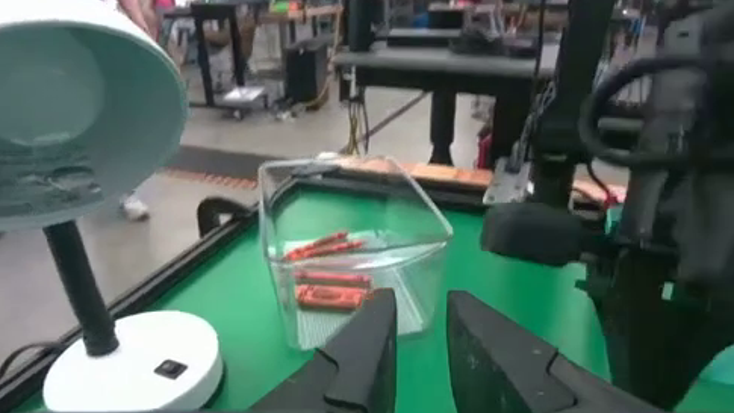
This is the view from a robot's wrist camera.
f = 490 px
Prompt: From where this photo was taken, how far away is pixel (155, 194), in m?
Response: 2.879 metres

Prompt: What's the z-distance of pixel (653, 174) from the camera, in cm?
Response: 22.8 centimetres

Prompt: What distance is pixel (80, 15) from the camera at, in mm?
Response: 195 millimetres

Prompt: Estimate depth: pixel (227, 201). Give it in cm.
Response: 64.3 centimetres

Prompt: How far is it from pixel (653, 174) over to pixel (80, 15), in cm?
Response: 25.6 centimetres

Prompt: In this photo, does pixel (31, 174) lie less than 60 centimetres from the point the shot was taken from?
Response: yes

